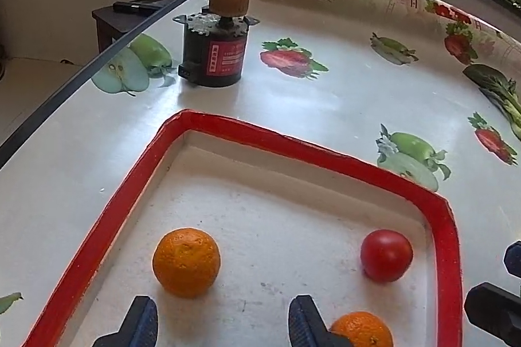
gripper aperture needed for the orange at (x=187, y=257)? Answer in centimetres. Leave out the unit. 3.3
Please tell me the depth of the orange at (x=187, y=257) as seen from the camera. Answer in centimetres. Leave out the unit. 17.0
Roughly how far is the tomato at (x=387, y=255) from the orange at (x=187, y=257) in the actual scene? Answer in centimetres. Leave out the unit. 11.3
